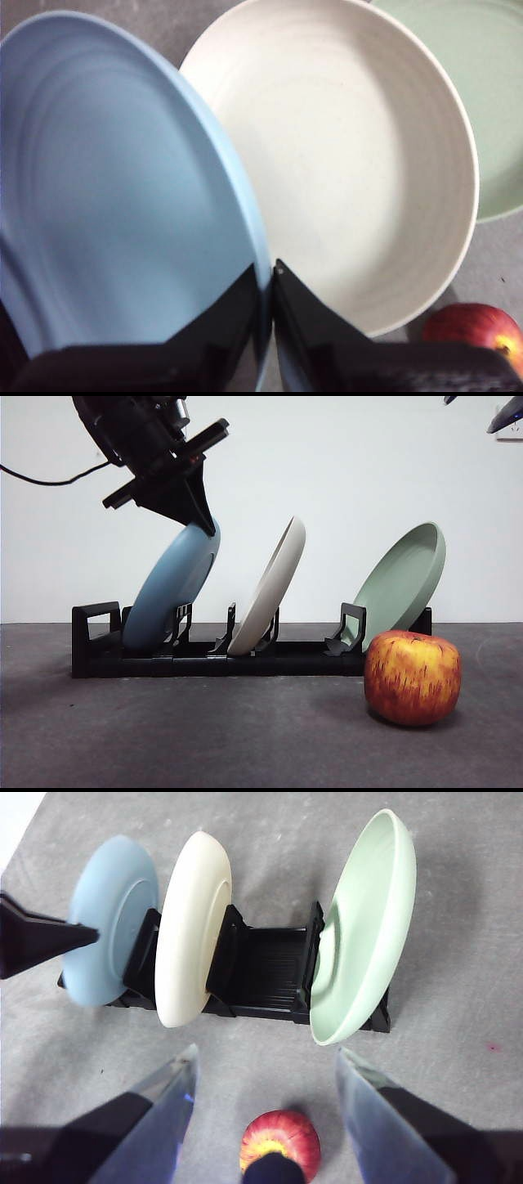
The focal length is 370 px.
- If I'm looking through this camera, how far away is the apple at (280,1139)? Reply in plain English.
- Close to 314mm.
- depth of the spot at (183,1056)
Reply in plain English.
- I'd estimate 121mm.
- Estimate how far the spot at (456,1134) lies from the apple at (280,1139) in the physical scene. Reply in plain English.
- I get 265mm.
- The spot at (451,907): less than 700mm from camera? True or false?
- true
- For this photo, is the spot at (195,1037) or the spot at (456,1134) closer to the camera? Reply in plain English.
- That would be the spot at (456,1134).
